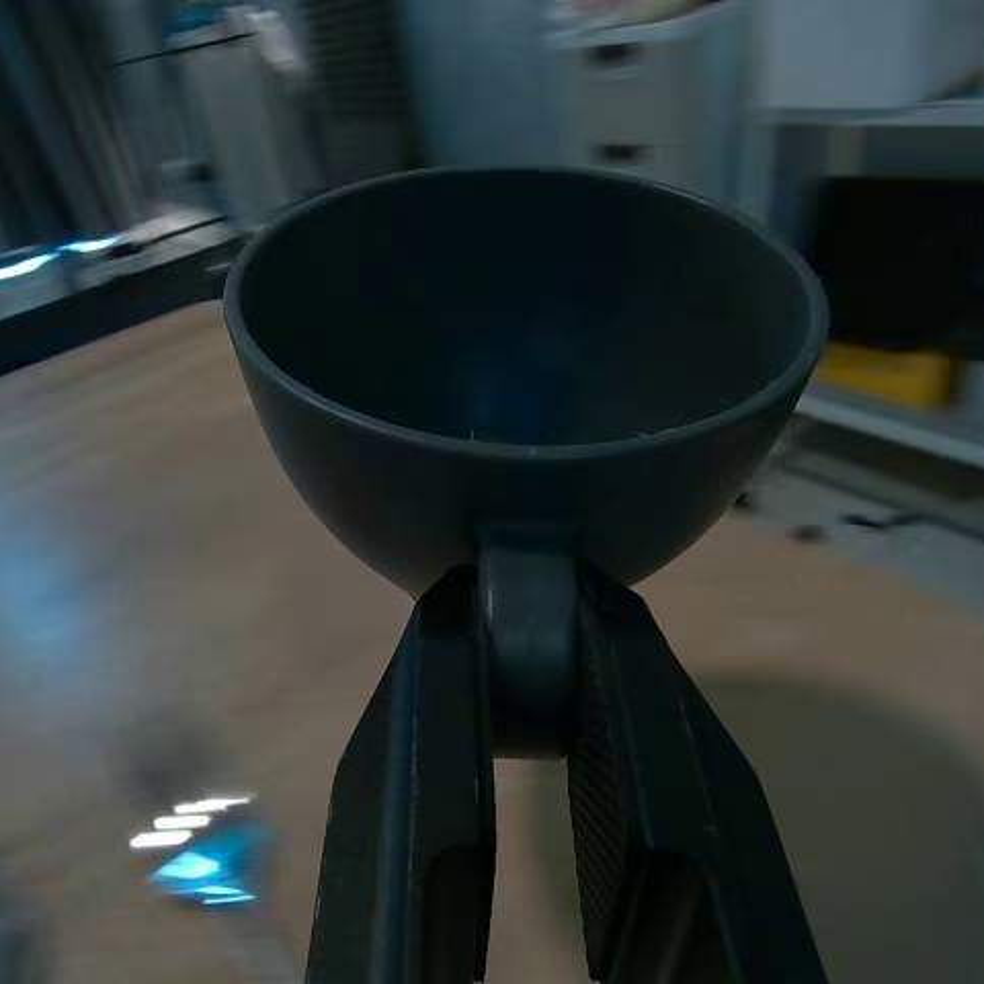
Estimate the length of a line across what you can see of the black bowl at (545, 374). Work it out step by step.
True span ~ 7.2 cm
Edges: (250, 389), (815, 362)
Span in pixels = sqrt((815 - 250)**2 + (389 - 362)**2) = 566 px
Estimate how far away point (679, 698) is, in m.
0.078
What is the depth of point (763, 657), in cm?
21.9
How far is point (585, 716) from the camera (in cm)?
8.4
